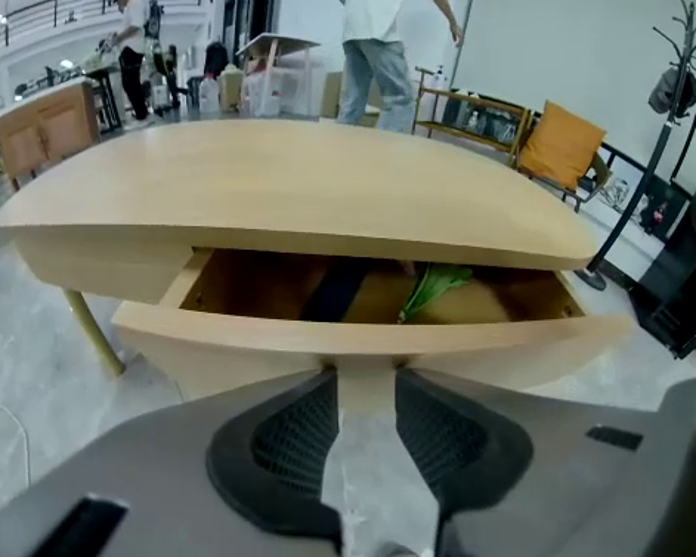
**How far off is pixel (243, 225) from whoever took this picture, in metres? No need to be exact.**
~0.12 m

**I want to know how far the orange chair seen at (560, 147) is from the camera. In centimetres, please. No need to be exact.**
~78 cm

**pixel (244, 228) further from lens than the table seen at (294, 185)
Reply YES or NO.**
NO

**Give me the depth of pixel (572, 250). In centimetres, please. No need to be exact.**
~15 cm

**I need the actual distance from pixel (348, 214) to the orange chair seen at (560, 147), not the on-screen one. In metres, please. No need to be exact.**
~1.47 m

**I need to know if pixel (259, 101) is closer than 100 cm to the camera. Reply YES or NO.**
NO

